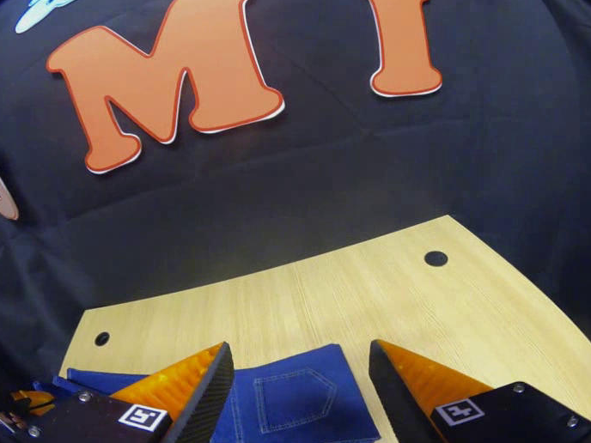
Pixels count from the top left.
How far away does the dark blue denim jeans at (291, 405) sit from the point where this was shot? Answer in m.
Approx. 0.303 m

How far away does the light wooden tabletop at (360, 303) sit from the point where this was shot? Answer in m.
Approx. 0.478 m

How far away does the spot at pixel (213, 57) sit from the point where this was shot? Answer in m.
Approx. 0.311 m

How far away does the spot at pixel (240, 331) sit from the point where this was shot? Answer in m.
Approx. 0.471 m

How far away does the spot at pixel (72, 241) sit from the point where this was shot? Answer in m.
Approx. 0.440 m

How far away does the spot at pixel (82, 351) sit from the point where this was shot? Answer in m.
Approx. 0.447 m

